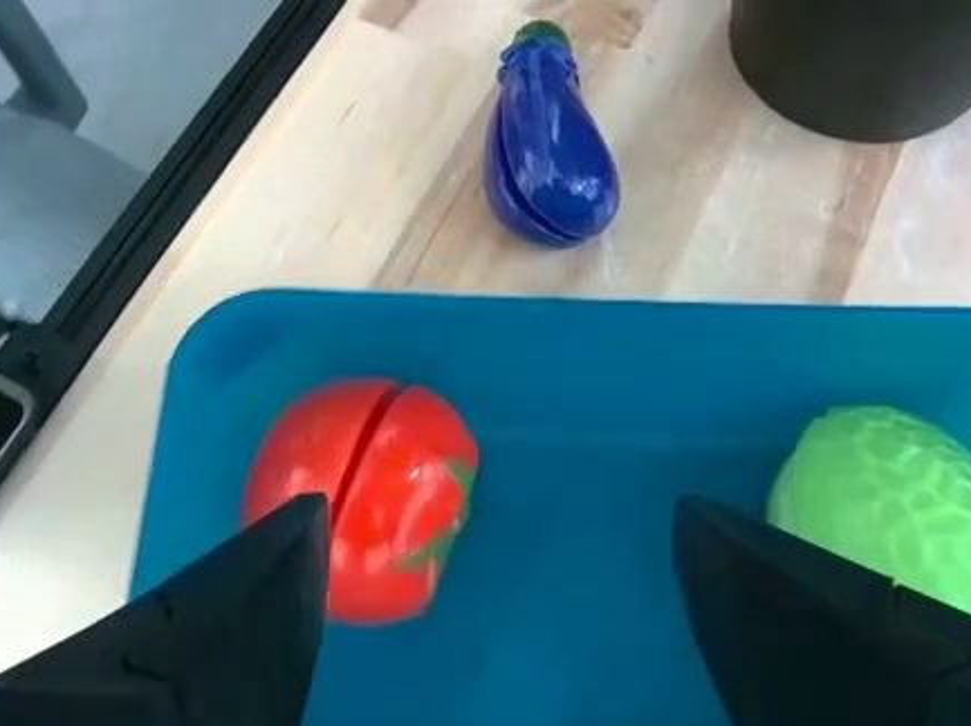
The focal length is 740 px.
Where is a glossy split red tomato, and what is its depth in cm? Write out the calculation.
Position in the image: (362, 494)
Edge pixels: (256, 456), (454, 534)
Span in the image = sqrt((454 - 256)**2 + (534 - 456)**2) = 213 px
Real span ~ 4.4 cm
Distance = focal length * real span / span in the image = 740 * 4.4 / 213 = 15.3 cm
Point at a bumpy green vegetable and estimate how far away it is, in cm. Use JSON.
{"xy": [911, 520], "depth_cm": 13.9}
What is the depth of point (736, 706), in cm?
9.0
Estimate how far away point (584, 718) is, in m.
0.174
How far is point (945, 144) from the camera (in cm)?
22.2
